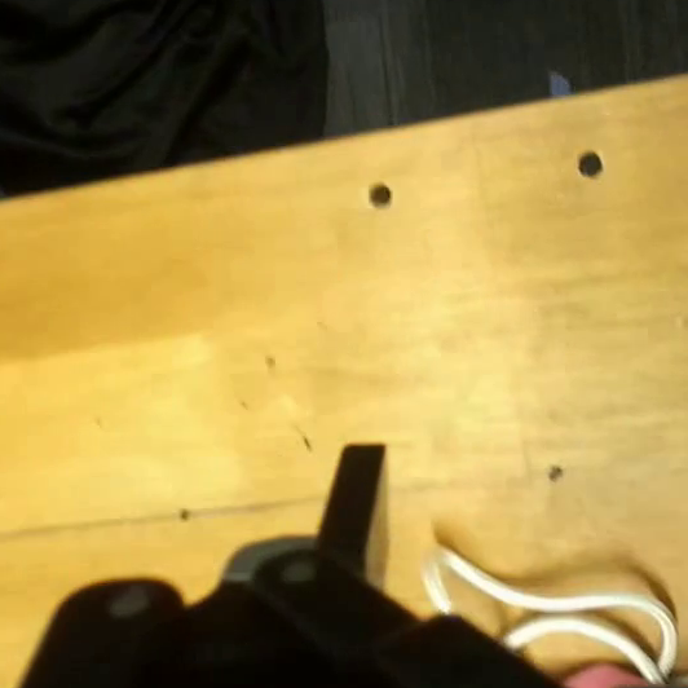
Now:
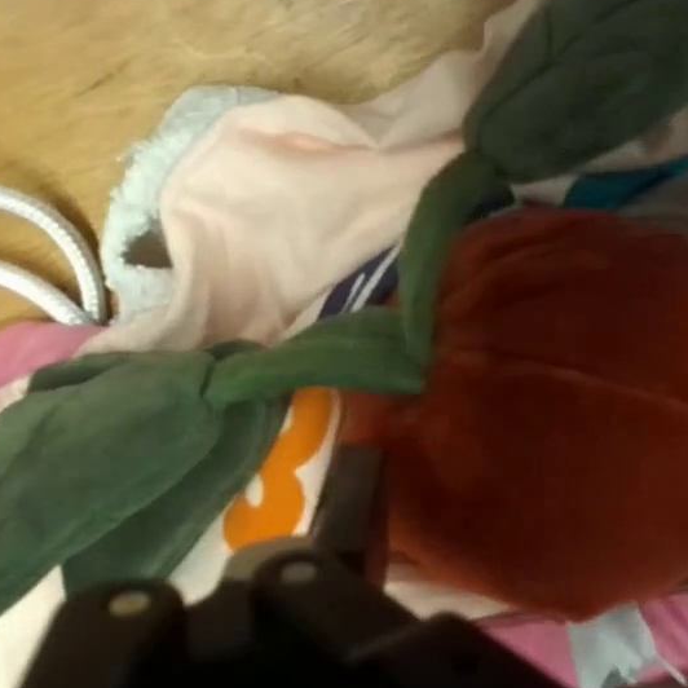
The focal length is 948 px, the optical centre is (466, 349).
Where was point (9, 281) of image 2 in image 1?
[610, 640]
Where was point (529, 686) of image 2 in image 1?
on the gripper
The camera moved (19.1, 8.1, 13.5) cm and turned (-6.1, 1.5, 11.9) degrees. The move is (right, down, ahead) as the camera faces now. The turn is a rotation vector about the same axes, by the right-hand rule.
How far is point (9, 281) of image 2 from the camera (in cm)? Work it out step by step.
In image 1: (610, 640)
Lens distortion: small
With the camera's turn undone = (610, 640) rotated by (6.1, -1.5, -11.9) degrees = (627, 500)
Parallax in x = 627 − 9 = 618 px
Pixels from centre = 627 − 466 = 161 px
Depth = (focal length × move right − pixels from centre × move ahead) / parallax = (948 × 19.1 − 161 × 13.5) / 618 = (18106.8 − 2173.5) / 618 = 15933.3 / 618 = 25.8 cm
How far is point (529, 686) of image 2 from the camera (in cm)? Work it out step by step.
In image 1: it moves with the camera, so can't triangulate
Estimated depth ≈ 8.8 cm
